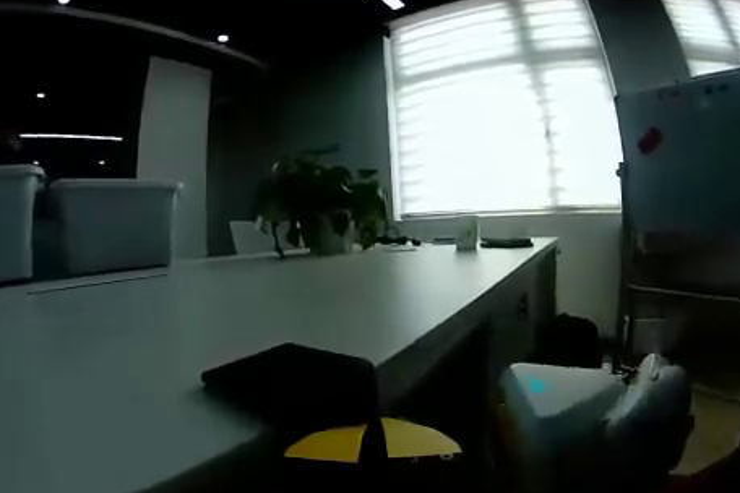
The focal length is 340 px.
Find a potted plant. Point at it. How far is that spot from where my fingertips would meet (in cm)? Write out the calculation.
Where the fingertips would meet: at (364, 387), depth ≈ 12.4 cm
Potted plant: at (331, 208), depth ≈ 95.4 cm
Ahead = object depth - fingertip depth = 95.4 - 12.4 = 83.0 cm
Right of the fingertips ≈ -10.9 cm
Down from the fingertips ≈ -18.3 cm
Total distance = sqrt(ahead^2 + right^2 + down^2) = sqrt(83.0^2 + (-10.9)^2 + (-18.3)^2) = 85.7 cm
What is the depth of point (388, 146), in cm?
267.4
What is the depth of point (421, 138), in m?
2.565
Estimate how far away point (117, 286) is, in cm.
45.2
